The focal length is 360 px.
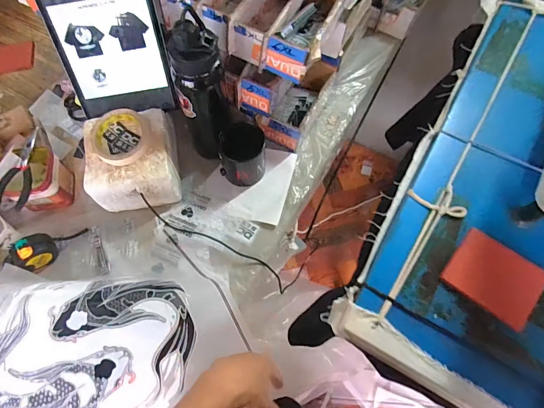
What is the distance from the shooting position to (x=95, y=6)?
19.59 inches

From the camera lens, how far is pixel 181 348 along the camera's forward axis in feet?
1.734

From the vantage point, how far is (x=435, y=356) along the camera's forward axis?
40.6 centimetres

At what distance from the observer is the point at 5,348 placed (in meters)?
0.462

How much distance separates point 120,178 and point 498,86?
568mm

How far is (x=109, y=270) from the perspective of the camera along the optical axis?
1.977ft

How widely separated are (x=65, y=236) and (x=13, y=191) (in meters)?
0.117

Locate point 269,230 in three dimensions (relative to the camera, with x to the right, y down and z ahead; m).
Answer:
(-0.006, 0.047, 0.635)

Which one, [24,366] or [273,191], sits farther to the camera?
[273,191]

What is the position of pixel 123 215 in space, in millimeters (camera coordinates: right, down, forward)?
(-279, 22, 647)

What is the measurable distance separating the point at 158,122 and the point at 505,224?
517 millimetres

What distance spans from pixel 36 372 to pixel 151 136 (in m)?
0.379

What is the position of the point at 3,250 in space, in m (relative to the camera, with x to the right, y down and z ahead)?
(-0.470, 0.082, 0.584)

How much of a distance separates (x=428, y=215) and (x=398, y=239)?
50 mm

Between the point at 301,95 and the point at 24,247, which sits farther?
the point at 301,95

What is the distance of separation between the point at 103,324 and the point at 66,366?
0.229ft

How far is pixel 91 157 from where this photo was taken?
1.836 ft

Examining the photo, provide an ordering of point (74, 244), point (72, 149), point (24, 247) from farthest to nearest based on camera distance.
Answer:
point (72, 149)
point (74, 244)
point (24, 247)

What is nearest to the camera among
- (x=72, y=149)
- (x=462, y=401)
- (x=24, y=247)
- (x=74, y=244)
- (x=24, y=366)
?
(x=462, y=401)

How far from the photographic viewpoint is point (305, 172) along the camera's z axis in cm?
67.7

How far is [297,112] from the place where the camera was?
71.1 centimetres

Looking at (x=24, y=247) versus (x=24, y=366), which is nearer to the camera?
(x=24, y=366)

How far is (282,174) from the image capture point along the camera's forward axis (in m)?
0.676
